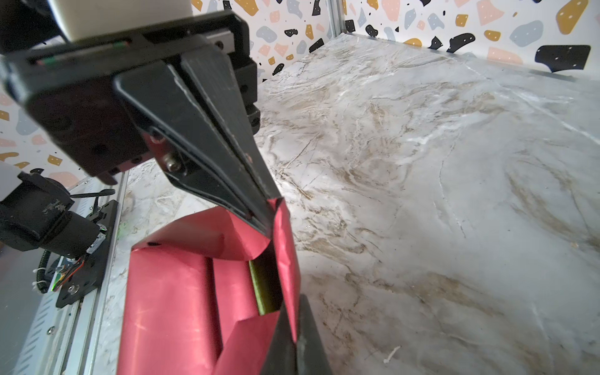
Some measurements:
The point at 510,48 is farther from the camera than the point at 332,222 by 8.7 cm.
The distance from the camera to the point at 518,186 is 22.4 cm.
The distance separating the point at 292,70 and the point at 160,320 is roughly 60.9 cm.
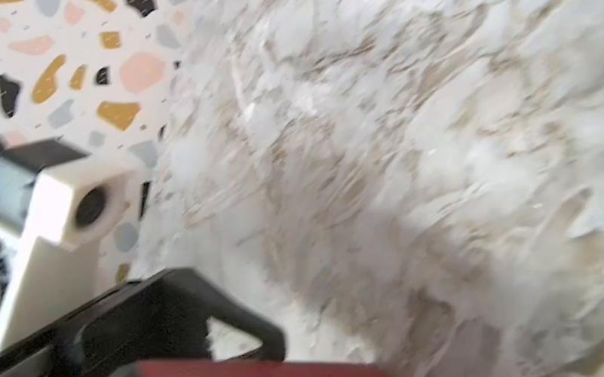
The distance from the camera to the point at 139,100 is 77.4 cm.
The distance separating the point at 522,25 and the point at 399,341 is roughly 17.6 cm.
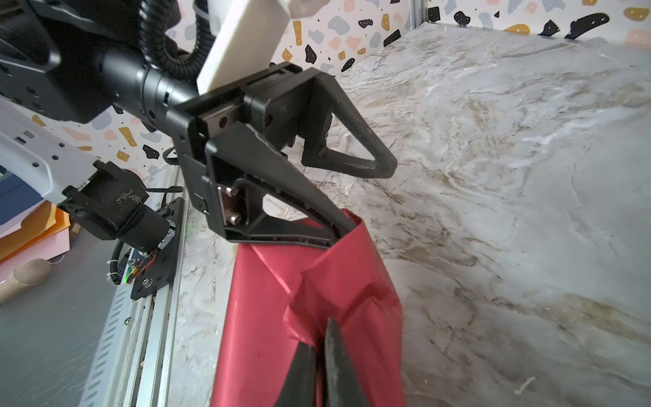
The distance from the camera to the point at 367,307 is 10.0 cm.
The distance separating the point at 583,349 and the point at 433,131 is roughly 27.2 cm.
